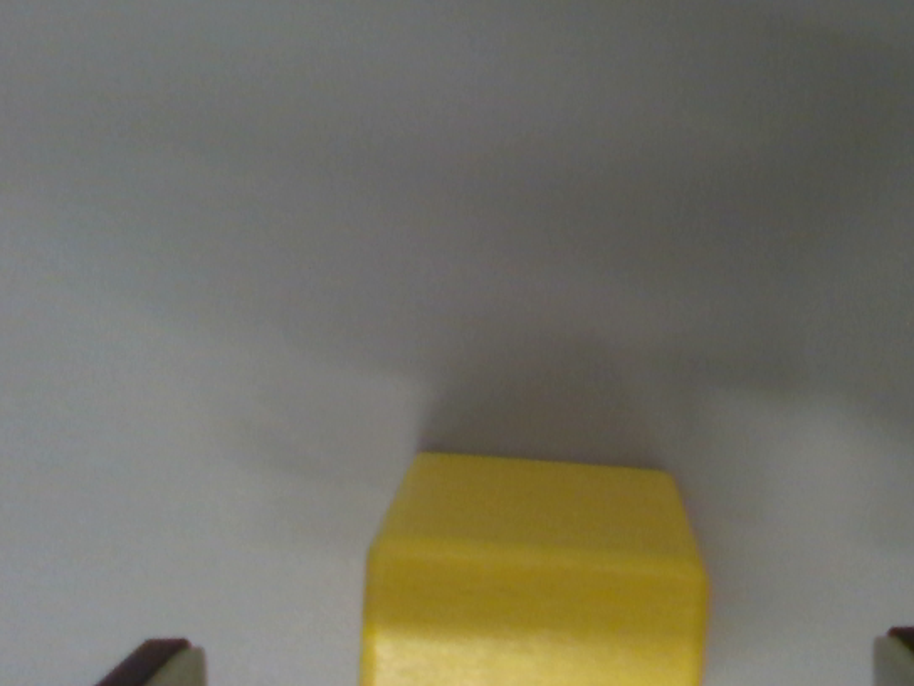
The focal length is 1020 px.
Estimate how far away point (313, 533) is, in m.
0.172
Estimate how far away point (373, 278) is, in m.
0.166
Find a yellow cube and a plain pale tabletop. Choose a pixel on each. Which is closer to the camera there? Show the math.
Yellow cube: at (535, 575), depth ≈ 12.9 cm
Plain pale tabletop: at (538, 81), depth ≈ 16.2 cm
Comparison: 12.9 < 16.2
Closer to the camera: yellow cube
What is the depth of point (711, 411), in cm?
16.8
